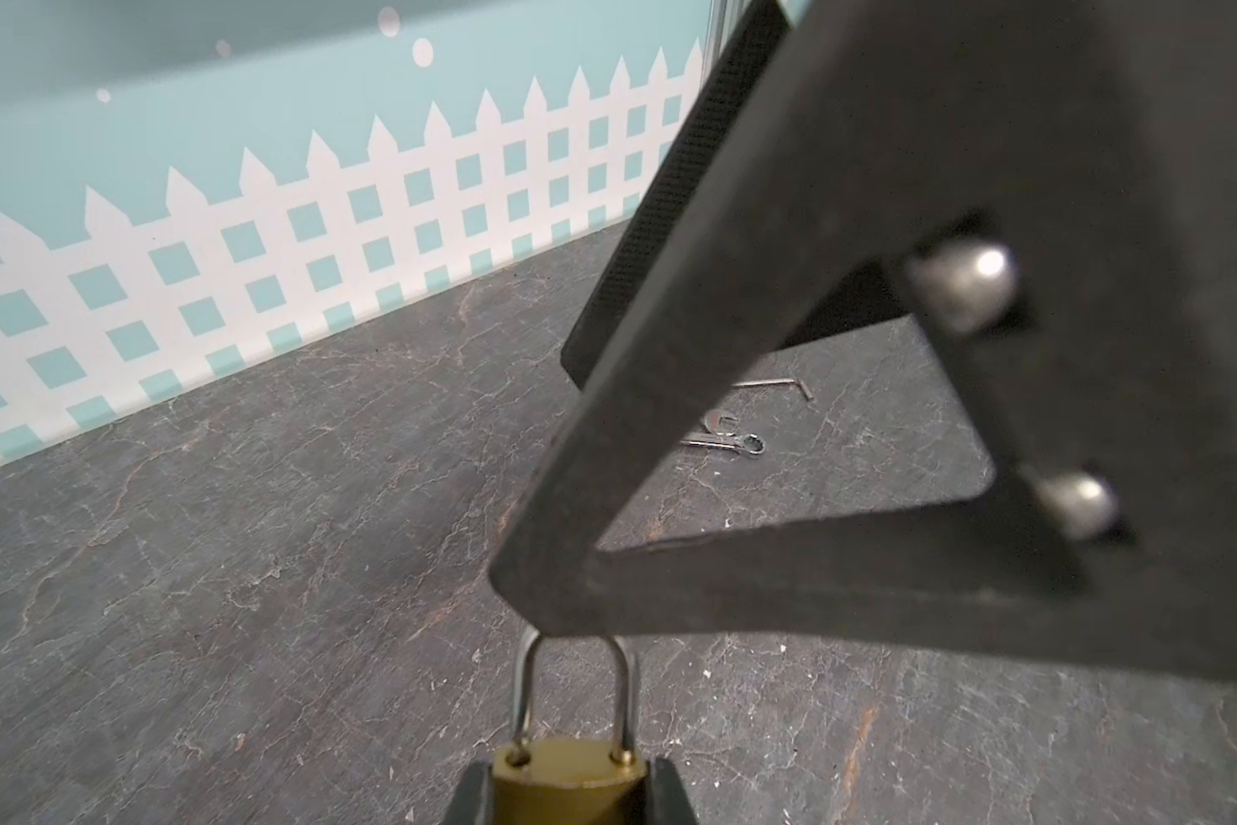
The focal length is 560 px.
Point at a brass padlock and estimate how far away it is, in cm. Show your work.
Position in the image: (564, 783)
Edges: (493, 774), (642, 781)
Span in pixels = √((642 − 493)² + (781 − 774)²) = 149 px
Actual span ≈ 2.3 cm
Depth = focal length × actual span ÷ span in pixels = 560 × 2.3 ÷ 149 = 8.6 cm
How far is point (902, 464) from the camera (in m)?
0.455
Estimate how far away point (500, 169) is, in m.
0.638
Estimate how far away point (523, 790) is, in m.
0.084
